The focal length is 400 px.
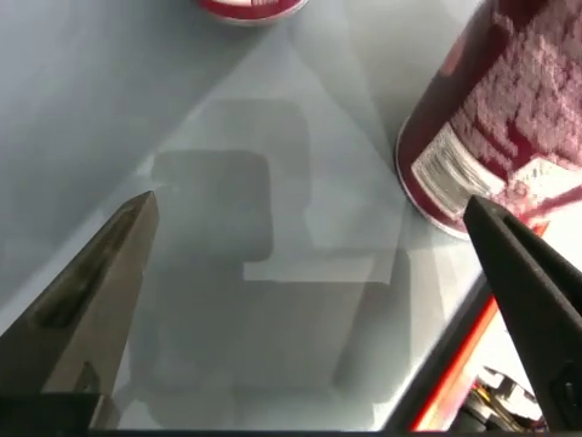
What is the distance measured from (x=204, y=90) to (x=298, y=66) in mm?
44

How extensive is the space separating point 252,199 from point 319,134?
4.0 centimetres

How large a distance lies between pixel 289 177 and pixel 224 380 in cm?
8.1

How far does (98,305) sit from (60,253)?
0.272ft

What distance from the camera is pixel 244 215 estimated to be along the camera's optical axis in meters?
0.158

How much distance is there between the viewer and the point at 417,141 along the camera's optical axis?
139mm

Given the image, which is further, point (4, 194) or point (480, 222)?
point (4, 194)

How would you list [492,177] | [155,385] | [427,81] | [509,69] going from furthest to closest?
[427,81] > [155,385] > [492,177] > [509,69]

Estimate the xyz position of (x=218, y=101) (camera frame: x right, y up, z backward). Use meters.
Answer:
(-0.032, 0.051, -0.175)

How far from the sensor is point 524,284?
9.8 centimetres

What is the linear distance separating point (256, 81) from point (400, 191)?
0.260ft

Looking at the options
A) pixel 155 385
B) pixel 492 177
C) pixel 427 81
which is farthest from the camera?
pixel 427 81

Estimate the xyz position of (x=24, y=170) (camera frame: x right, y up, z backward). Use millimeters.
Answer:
(-111, 20, -164)

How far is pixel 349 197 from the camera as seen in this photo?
0.526 feet

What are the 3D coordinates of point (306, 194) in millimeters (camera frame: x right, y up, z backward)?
(6, 9, -161)

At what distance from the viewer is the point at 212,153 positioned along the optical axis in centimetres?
16.7

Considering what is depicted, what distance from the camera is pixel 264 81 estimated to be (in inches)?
7.00

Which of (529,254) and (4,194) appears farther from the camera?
(4,194)

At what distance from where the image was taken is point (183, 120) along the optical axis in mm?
172

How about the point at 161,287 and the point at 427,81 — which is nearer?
the point at 161,287

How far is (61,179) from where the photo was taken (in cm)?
16.3

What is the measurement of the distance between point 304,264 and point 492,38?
93mm

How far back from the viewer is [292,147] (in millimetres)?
168
